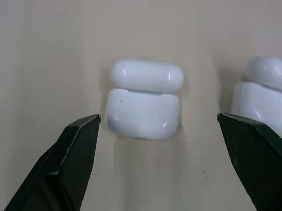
(1) Point [218, 106] and point [126, 170]: which of them is farther from the lens?
Solution: point [218, 106]
(2) From the camera, how far is the white case at [143, 106] (m)?
Solution: 0.119
(3) quick check: point [80, 142] or point [128, 79] closer to cam?
Solution: point [80, 142]
(4) what depth is point [253, 90] at
Measure in m.
Solution: 0.135
(5) the depth at point [191, 125] (m)?
Solution: 0.139
(6) How much distance separates the camera from point [160, 200] (m)?
Solution: 0.125
